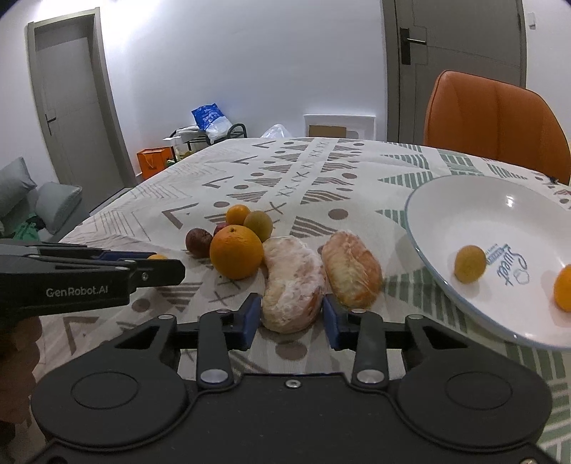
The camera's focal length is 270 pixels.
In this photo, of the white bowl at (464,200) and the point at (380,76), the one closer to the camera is the white bowl at (464,200).
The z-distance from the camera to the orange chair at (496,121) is 50.3 centimeters.
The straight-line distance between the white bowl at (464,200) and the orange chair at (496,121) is 54.2 centimeters.
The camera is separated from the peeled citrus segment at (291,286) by 14.2 centimeters.
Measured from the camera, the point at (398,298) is 16.5 centimeters away.
